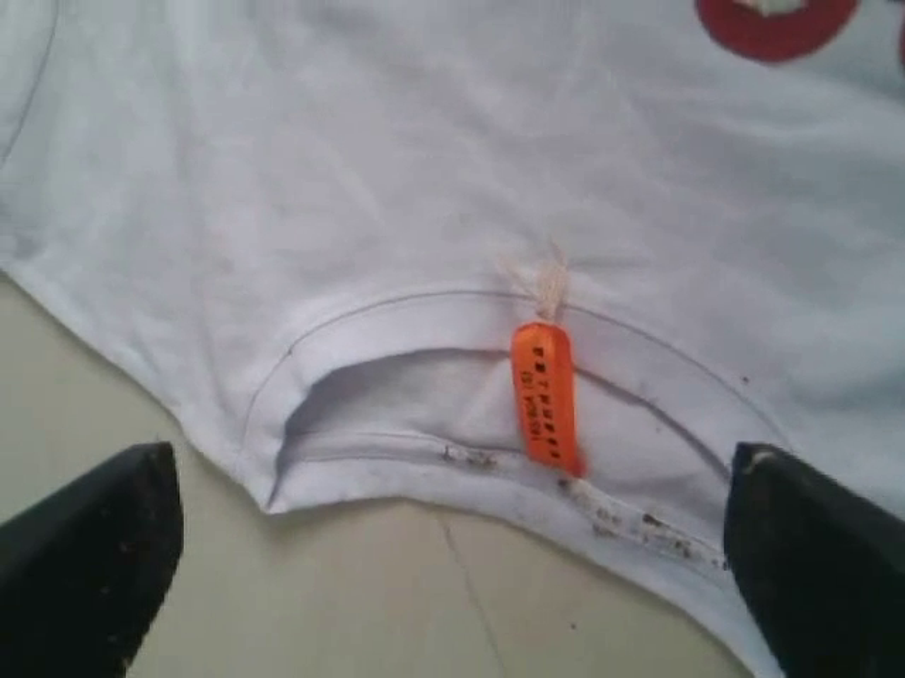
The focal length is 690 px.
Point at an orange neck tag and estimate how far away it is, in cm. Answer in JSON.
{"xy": [547, 397], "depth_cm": 20.5}
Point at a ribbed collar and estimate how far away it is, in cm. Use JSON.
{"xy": [426, 452], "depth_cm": 23.8}
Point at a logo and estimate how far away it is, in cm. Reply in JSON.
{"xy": [777, 21], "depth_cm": 18.0}
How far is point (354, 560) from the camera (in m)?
0.256
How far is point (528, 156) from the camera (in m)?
0.209
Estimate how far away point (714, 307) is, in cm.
19.8
